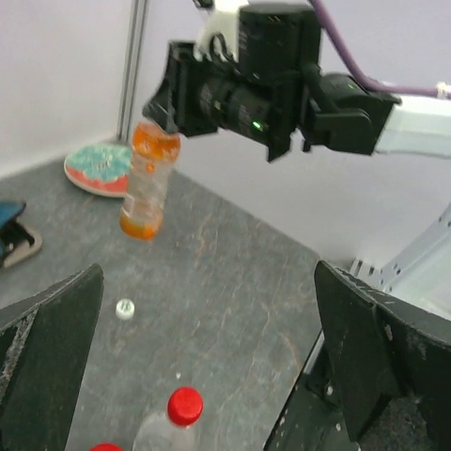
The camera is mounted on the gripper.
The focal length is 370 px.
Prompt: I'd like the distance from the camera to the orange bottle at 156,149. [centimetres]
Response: Around 48.3 centimetres.

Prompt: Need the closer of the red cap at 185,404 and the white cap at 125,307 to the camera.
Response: The red cap, I think.

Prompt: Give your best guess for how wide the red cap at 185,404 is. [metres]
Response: Around 0.032 metres, I'd say.

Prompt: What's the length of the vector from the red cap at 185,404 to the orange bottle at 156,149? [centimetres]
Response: Estimated: 30.7 centimetres.

